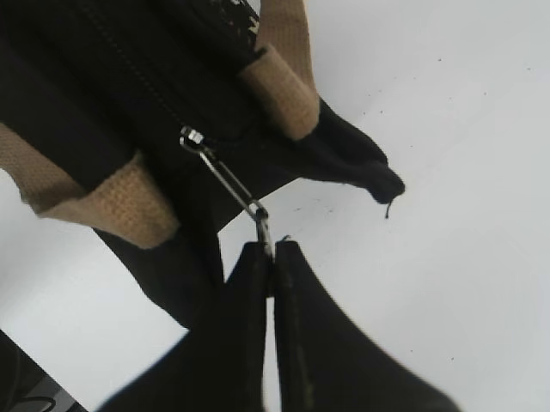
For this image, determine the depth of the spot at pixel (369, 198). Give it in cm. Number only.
33
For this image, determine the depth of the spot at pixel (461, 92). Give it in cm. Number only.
32
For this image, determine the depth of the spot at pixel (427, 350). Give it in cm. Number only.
36
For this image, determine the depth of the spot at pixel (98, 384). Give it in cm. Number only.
33
